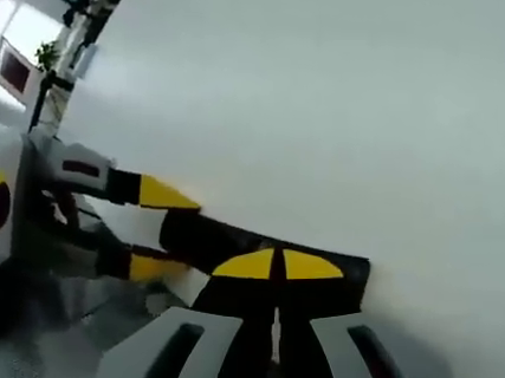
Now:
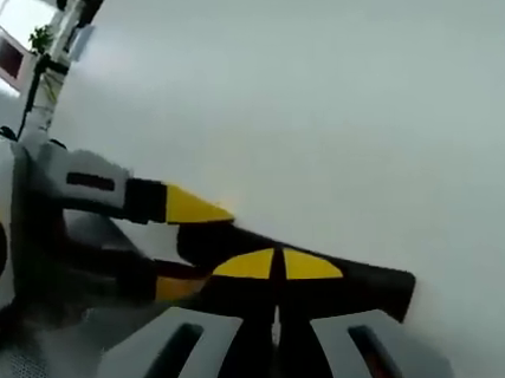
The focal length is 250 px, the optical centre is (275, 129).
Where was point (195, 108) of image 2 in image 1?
[188, 114]
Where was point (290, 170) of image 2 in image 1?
[270, 167]
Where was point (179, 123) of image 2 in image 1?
[173, 129]
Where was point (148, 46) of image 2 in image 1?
[149, 60]
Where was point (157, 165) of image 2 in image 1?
[153, 169]
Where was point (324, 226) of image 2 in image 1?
[301, 219]
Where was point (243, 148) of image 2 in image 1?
[228, 148]
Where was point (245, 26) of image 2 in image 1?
[235, 39]
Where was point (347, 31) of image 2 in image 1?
[325, 38]
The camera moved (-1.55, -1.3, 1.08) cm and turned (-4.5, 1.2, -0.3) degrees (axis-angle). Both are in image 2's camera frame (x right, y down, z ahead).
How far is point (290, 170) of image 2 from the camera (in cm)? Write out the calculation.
Same point in image 1: (270, 167)
Lens distortion: small
Corrected for the turn = (270, 167) rotated by (4.5, -1.2, 0.3) degrees = (265, 147)
Shift in x = 265 - 290 = -25 px
Pixels from centre = 265 - 275 = -10 px
Depth = (focal length * move right - pixels from centre * move ahead) / shift = (250 * (-1.55) - (-10) * 1.08) / (-25) = (-387.5 - (-10.8)) / (-25) = -376.7 / (-25) = 15.1 cm
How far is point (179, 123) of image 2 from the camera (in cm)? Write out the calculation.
Same point in image 1: (173, 129)
Lens distortion: too large to triangulate
Estimated depth: about 20.7 cm
